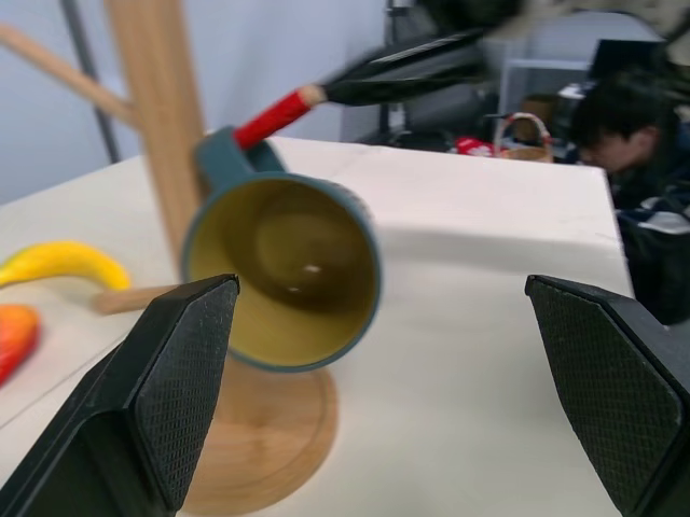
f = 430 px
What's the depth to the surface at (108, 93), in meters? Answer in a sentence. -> Measured from the camera, the surface at (108, 93) is 0.187 m away.
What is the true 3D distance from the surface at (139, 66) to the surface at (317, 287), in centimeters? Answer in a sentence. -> The vector from the surface at (139, 66) to the surface at (317, 287) has a length of 13.0 cm.
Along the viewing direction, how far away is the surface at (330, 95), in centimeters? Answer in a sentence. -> The surface at (330, 95) is at a depth of 18.3 cm.
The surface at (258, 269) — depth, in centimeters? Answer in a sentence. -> In camera coordinates, the surface at (258, 269) has a depth of 22.0 cm.
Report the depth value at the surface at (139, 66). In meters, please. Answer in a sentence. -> The surface at (139, 66) has a depth from the camera of 0.173 m.
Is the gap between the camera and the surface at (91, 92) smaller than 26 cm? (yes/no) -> Yes
